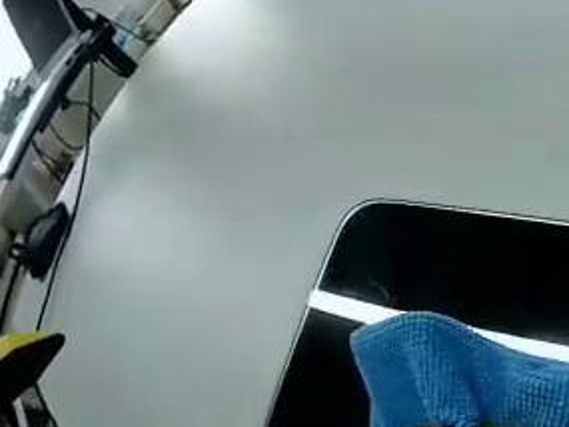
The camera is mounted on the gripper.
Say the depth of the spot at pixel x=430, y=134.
196 millimetres

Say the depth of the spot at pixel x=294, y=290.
199 millimetres

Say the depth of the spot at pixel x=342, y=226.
195 millimetres

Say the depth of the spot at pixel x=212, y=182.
293 millimetres

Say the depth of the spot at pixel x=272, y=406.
171 millimetres

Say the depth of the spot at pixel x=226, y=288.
230 millimetres

